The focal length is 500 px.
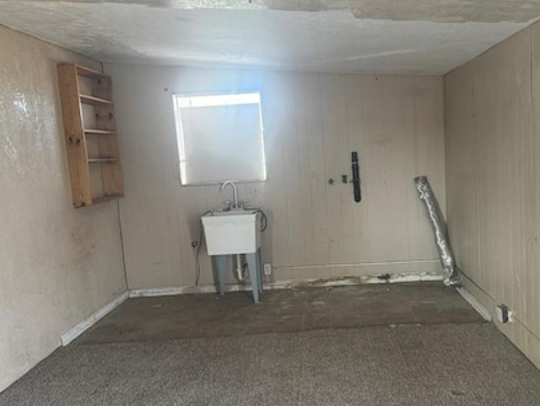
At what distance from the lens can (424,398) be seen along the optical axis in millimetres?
2497

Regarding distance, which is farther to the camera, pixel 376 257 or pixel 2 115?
pixel 376 257

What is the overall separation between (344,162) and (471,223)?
1395mm

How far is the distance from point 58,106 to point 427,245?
11.5ft

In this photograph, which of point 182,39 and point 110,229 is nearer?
point 182,39

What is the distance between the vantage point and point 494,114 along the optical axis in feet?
11.0

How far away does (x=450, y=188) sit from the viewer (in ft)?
15.3

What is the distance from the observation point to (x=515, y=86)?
296 centimetres

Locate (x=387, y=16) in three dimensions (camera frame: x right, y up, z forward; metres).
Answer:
(0.64, 1.00, 2.72)

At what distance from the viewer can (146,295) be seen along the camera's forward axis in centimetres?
503

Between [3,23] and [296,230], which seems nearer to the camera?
[3,23]

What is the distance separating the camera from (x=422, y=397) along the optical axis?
2.51 m

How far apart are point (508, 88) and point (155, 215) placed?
3352mm

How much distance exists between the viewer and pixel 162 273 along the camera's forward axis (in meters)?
5.03

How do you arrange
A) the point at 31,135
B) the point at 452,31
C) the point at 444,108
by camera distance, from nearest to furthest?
the point at 452,31 < the point at 31,135 < the point at 444,108

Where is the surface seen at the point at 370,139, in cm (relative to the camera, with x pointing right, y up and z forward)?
(99, 62, 487)

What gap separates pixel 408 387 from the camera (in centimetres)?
263

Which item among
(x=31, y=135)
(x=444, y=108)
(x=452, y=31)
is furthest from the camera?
(x=444, y=108)

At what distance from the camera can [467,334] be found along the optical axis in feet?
10.9

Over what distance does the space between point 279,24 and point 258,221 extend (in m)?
2.17

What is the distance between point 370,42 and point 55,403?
2.91m

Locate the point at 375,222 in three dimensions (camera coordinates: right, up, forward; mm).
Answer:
(1061, -196, 4934)

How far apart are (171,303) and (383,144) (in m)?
2.53
